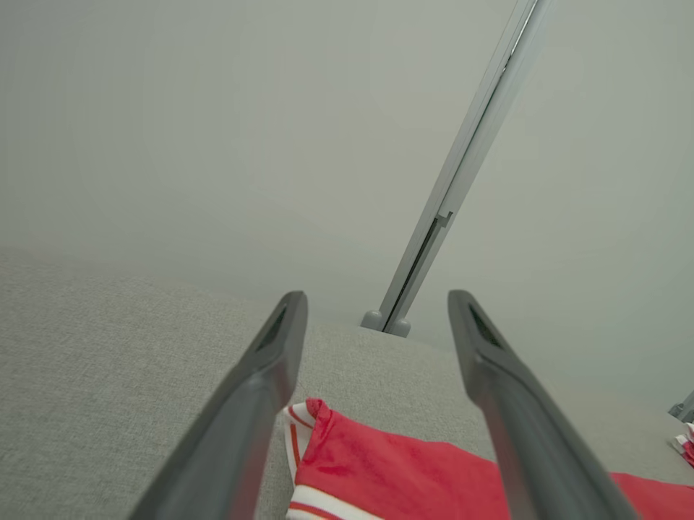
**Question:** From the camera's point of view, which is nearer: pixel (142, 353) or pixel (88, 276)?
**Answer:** pixel (142, 353)

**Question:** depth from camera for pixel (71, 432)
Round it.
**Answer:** 21cm

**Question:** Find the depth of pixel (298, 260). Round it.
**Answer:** 74cm

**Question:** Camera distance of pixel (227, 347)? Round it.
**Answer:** 32cm

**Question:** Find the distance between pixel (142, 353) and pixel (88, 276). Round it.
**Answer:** 14cm

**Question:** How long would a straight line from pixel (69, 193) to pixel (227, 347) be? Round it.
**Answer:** 55cm

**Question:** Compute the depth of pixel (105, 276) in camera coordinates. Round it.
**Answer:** 38cm

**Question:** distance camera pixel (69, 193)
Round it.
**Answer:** 67cm

